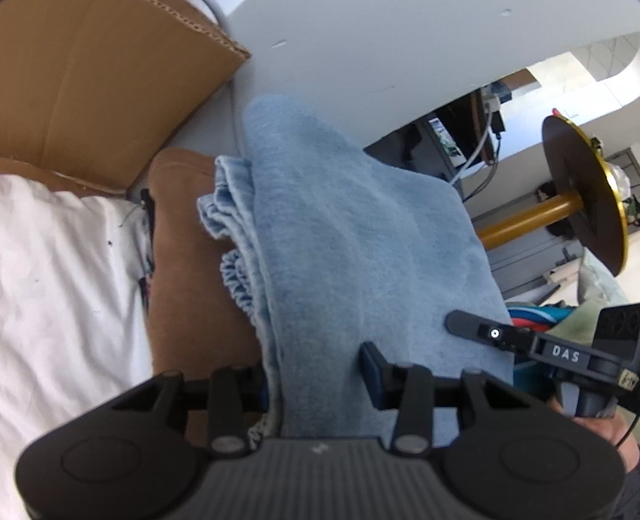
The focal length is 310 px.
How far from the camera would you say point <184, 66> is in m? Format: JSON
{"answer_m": 0.177}

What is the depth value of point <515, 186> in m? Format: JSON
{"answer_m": 2.119}

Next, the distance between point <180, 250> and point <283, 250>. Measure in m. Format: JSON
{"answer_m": 0.082}

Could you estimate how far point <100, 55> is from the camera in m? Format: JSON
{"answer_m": 0.143}

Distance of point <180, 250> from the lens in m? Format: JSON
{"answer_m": 0.171}

